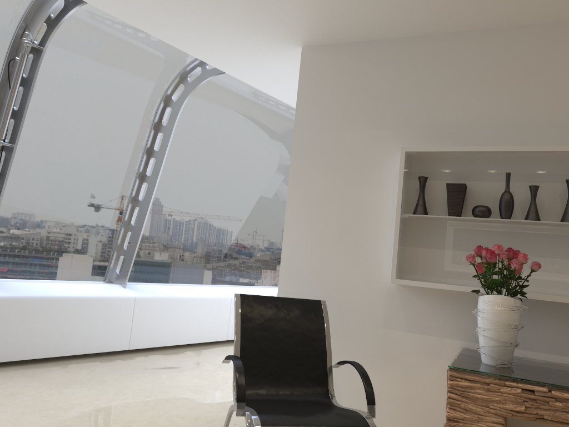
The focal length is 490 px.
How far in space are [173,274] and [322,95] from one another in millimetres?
3617

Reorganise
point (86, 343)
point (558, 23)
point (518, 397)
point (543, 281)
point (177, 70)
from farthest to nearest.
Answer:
point (177, 70)
point (86, 343)
point (558, 23)
point (543, 281)
point (518, 397)

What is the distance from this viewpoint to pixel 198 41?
4.04 metres

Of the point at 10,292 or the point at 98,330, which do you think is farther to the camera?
the point at 98,330

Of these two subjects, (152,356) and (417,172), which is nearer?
(417,172)

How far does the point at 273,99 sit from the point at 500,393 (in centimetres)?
470

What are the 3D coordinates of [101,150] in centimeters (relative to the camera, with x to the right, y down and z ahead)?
(-193, -67, 520)

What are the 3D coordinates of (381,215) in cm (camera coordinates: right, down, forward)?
(69, 1, 351)

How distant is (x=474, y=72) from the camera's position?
3366mm

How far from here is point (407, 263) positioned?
10.6 feet

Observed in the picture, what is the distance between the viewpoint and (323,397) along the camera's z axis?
2956 mm

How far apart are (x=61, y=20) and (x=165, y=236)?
9.39ft

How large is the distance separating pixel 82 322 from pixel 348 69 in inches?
140

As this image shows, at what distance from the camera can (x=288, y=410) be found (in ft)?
8.27

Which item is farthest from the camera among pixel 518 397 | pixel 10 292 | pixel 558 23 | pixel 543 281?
pixel 10 292

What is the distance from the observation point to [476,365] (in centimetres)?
257

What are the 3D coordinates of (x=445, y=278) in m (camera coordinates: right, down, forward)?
(1.02, 0.41, 3.12)

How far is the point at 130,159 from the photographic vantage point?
5489 mm

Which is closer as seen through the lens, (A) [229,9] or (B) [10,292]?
(A) [229,9]

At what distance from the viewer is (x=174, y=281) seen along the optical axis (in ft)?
21.4

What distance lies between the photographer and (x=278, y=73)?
15.0 ft

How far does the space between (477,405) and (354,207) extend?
5.27 ft

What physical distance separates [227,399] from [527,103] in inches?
126
